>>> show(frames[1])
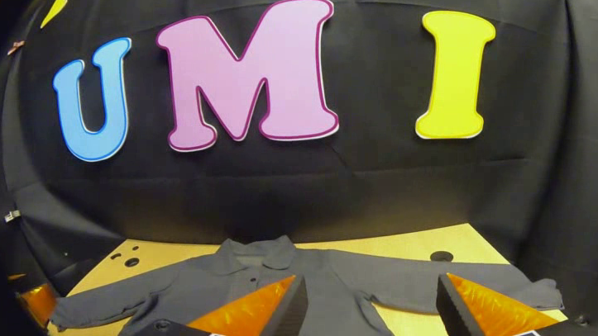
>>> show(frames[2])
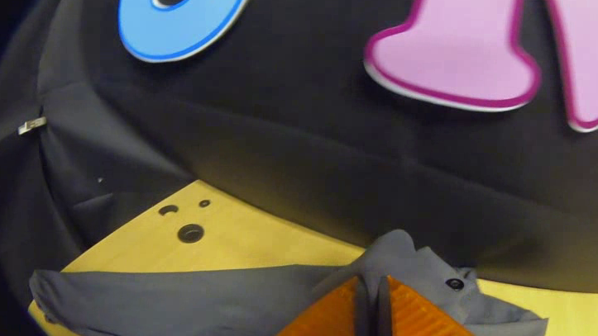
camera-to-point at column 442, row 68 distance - 13.8 centimeters
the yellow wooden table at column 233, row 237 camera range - 46.3 centimeters
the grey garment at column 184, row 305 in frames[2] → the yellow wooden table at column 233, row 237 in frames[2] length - 17.8 centimeters
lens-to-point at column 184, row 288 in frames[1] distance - 48.8 centimeters
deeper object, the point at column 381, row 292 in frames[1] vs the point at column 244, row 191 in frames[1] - the point at column 244, row 191 in frames[1]
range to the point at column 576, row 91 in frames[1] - 36.0 centimeters
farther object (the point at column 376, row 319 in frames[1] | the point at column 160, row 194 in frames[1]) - the point at column 160, row 194 in frames[1]
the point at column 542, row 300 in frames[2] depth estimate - 24.7 centimeters
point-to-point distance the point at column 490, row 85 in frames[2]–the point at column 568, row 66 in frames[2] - 6.0 centimeters
